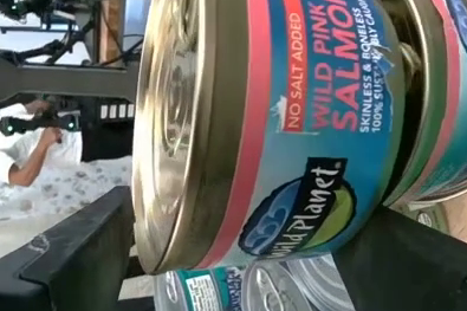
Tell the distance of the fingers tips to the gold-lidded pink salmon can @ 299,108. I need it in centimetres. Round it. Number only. 5
